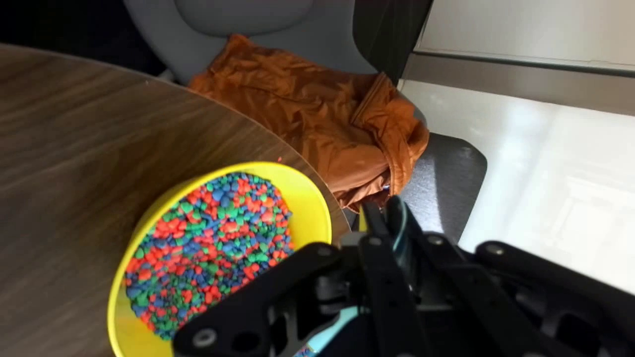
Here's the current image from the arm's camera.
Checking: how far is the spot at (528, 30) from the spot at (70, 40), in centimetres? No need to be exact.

It's about 185 cm.

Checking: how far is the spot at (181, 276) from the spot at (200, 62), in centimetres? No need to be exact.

It's about 70 cm.

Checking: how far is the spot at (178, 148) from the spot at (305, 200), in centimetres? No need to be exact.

It's about 11 cm.

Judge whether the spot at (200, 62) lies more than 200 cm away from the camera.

No.

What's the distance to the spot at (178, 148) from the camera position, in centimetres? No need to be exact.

27 cm from the camera.

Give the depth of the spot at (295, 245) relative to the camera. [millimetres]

About 341 mm from the camera.

